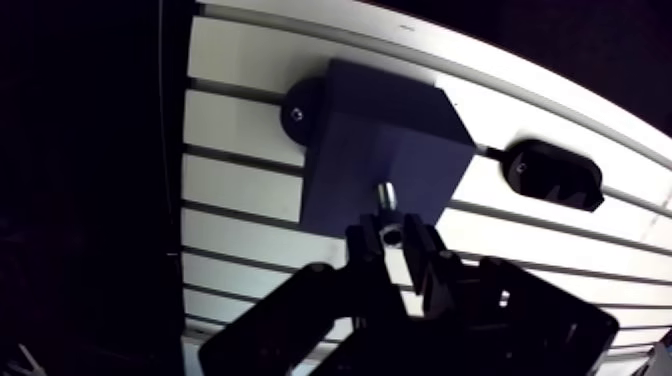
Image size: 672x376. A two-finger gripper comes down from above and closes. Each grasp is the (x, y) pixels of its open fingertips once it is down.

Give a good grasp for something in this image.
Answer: [[521, 206], [577, 148]]

